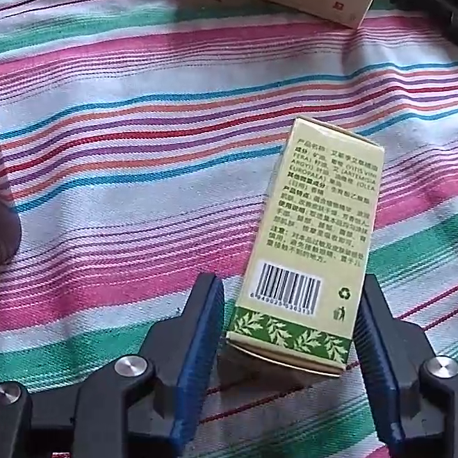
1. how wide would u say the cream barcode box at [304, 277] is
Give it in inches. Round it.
1 inch
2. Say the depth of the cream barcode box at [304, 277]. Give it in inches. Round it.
4 inches
